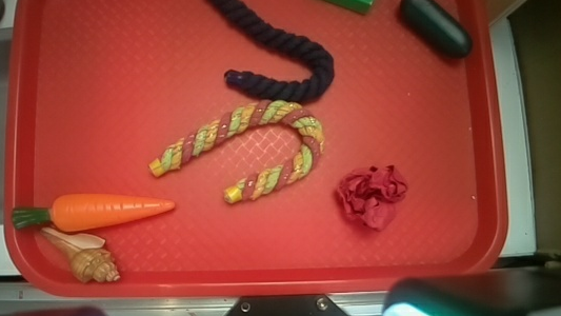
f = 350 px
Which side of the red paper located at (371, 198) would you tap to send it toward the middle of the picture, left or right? Right
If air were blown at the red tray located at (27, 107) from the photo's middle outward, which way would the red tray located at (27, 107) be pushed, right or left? Left
